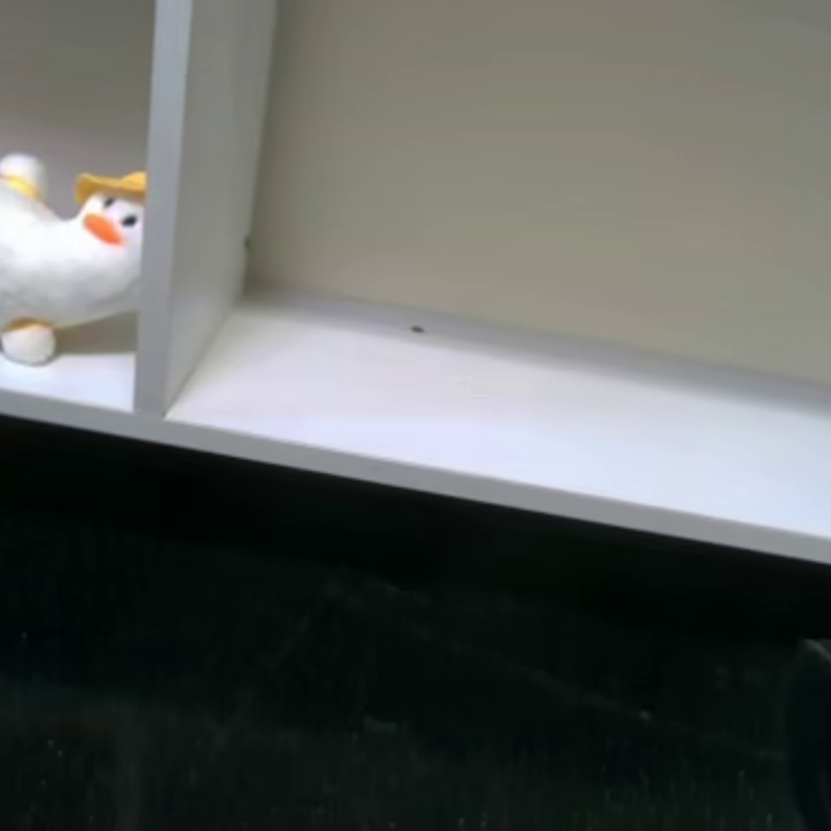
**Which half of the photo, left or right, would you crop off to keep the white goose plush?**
right

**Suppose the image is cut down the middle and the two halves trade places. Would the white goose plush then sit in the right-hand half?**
yes

